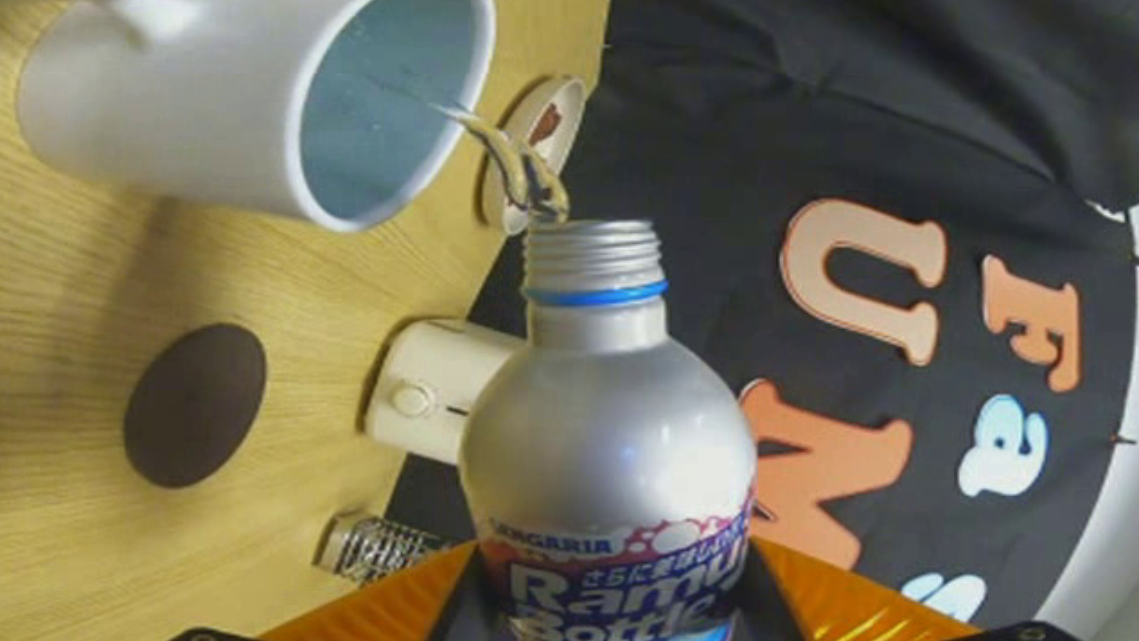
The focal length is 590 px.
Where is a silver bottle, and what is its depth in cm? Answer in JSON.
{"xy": [606, 455], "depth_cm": 10.2}
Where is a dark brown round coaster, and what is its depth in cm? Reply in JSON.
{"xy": [191, 413], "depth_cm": 20.9}
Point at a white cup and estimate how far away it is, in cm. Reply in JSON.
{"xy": [238, 81], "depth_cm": 7.2}
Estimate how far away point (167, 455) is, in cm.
19.7
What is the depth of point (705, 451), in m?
0.108
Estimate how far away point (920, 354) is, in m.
0.693
